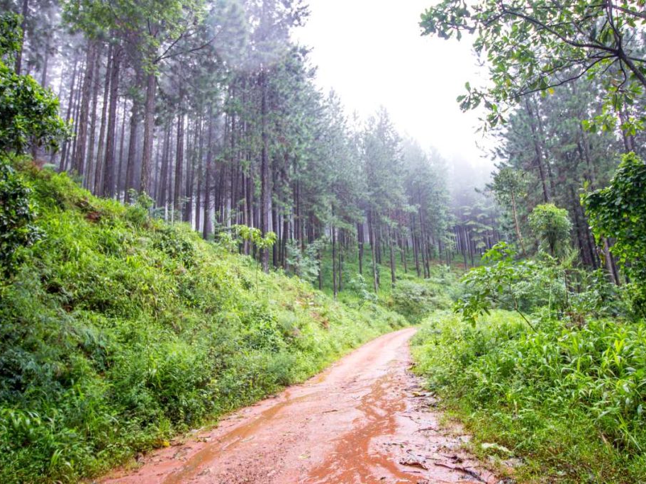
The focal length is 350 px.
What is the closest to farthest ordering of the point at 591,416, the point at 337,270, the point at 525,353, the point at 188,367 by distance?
the point at 591,416, the point at 525,353, the point at 188,367, the point at 337,270

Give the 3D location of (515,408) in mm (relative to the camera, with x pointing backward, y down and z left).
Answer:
(-4164, 2033, -2358)

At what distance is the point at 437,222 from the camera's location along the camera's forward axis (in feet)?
139

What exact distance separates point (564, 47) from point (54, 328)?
8.76 m

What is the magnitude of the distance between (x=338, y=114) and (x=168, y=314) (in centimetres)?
2624

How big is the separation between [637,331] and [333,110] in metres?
29.0

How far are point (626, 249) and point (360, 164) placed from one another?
87.3ft

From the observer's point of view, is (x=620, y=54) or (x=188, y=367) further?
(x=188, y=367)

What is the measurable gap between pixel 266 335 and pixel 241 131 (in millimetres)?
14777

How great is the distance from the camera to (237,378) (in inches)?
284

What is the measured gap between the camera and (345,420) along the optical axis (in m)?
4.97

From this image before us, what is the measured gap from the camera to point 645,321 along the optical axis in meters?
5.03

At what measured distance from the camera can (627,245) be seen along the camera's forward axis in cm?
529

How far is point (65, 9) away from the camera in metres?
12.2

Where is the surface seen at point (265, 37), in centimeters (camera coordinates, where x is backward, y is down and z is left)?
(-1846, -1092, 304)

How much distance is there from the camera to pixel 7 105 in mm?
4840

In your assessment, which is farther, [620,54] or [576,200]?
[576,200]

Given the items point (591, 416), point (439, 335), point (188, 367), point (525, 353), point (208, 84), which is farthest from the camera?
point (208, 84)

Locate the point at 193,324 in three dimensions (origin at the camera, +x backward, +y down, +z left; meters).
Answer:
(-8.54, 2.02, 3.16)

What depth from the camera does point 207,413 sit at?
6016mm

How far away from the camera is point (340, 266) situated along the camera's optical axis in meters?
31.0

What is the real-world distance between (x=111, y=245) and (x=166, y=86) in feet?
45.1

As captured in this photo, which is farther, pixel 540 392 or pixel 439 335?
pixel 439 335
